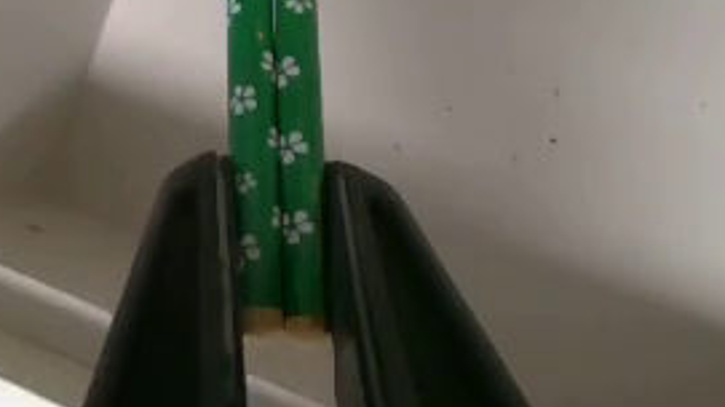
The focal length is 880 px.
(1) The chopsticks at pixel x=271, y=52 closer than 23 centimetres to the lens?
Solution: Yep
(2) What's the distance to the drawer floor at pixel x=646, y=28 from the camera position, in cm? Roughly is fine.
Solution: Its depth is about 39 centimetres.
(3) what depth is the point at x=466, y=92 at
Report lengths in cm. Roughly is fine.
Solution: Looks like 40 centimetres.
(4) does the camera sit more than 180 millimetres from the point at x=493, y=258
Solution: Yep
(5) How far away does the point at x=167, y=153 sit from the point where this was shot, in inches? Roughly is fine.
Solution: I'd say 16 inches.
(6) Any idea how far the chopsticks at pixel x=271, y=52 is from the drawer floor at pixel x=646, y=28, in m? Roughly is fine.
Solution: Just about 0.26 metres.
